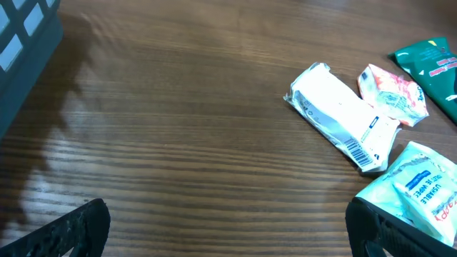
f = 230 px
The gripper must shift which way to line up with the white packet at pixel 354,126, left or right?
It's right for the white packet at pixel 354,126.

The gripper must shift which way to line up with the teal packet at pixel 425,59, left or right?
It's right for the teal packet at pixel 425,59.

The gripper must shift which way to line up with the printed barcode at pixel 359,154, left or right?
It's right for the printed barcode at pixel 359,154.

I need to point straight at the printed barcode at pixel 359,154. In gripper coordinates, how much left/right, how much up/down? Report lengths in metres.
It's 0.131 metres right and 0.053 metres down.

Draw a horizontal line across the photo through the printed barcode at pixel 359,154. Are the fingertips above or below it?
The fingertips appear below the printed barcode at pixel 359,154 in the photo.

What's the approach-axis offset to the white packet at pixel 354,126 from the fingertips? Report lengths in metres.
Roughly 0.143 metres ahead of the tips.

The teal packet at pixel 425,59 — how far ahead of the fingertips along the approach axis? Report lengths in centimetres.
The teal packet at pixel 425,59 is 27.8 centimetres ahead.

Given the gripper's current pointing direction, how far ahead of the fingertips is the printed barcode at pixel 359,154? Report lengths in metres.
Looks like 0.126 metres.

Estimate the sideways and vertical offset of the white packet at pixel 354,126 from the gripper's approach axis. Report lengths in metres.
Shift 0.129 metres right and 0.029 metres down.

